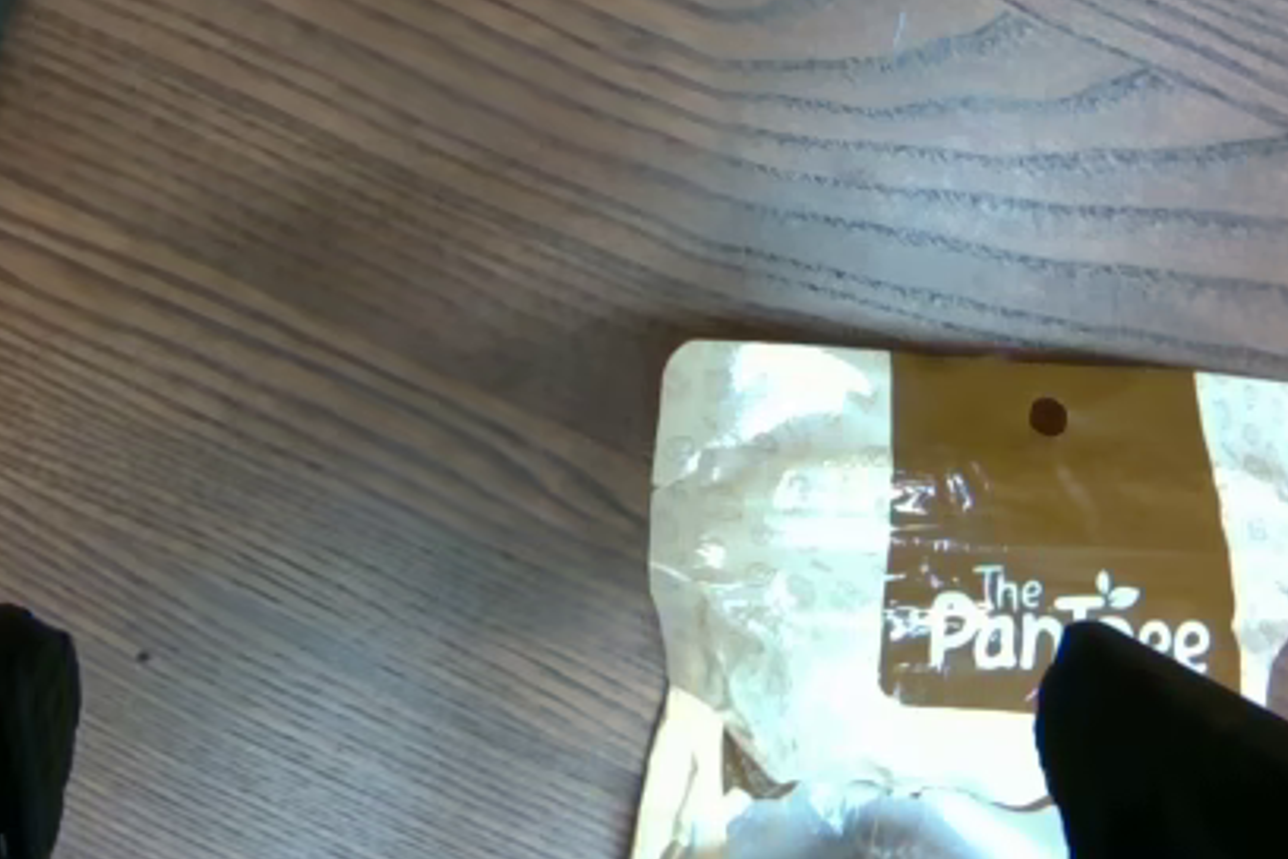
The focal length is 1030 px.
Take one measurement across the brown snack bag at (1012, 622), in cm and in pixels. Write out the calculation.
Real span ≈ 12.9 cm
Edge pixels: (656, 603), (1286, 638)
Span in the image = √((1286 - 656)² + (638 - 603)²) = 631 px
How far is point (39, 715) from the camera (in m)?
0.096
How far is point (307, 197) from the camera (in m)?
0.237
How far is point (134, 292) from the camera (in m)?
0.243
